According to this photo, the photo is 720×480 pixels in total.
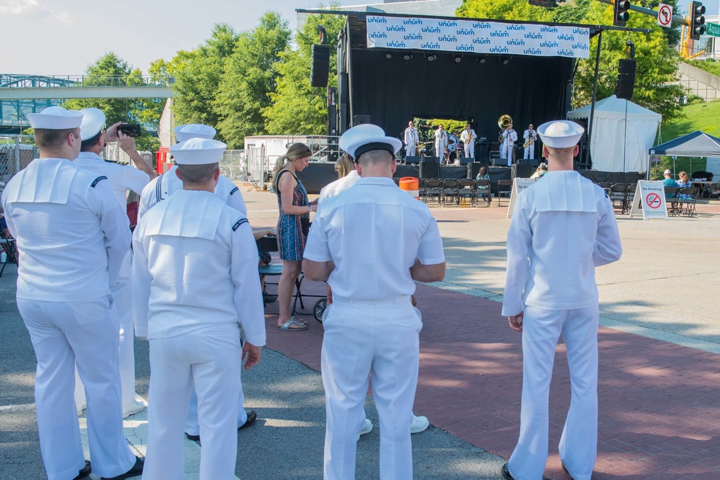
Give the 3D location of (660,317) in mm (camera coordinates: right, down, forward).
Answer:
(3384, 875, 7742)

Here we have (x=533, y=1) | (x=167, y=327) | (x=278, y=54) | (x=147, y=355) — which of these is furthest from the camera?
(x=278, y=54)

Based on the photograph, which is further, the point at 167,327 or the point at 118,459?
the point at 118,459

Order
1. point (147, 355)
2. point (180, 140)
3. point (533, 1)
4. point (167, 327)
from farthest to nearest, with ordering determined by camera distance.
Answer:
point (533, 1) > point (147, 355) > point (180, 140) > point (167, 327)

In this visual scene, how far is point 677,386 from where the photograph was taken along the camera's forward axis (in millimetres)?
5402

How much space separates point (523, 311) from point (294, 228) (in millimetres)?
3229

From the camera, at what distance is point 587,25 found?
23781 mm

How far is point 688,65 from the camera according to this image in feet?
211

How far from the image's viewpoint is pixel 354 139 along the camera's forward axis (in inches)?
127

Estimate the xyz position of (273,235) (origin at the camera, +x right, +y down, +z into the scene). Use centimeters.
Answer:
(-99, -5, 787)

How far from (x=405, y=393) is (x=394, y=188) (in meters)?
0.95

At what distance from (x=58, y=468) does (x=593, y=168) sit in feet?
95.4

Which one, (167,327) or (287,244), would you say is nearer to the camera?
(167,327)

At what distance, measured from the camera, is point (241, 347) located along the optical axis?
10.4 ft

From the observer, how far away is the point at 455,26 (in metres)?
23.0

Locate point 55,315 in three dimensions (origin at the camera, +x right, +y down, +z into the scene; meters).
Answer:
(-1.54, 0.38, 3.48)

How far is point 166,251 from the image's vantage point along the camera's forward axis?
3.03 metres

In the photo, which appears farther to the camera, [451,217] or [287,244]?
[451,217]

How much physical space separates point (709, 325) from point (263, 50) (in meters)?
56.4

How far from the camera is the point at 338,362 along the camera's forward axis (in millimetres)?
3168

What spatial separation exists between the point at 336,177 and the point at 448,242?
1157 cm

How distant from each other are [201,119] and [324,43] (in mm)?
41796

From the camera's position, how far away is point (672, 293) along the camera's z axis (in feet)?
29.6
